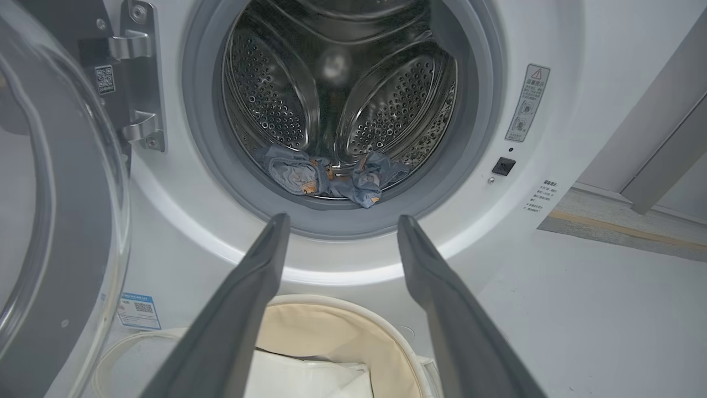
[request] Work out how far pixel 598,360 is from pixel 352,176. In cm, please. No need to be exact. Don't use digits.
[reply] Ninety centimetres.
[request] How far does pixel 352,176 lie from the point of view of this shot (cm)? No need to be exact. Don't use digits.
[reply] Forty-seven centimetres.
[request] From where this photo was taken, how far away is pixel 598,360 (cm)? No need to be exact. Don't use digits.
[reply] Seventy-two centimetres.
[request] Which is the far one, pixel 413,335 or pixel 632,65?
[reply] Pixel 413,335.
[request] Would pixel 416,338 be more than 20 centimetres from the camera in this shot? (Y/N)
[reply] Y.
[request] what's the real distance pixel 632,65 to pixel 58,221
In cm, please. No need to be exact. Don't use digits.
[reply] Fifty-one centimetres.
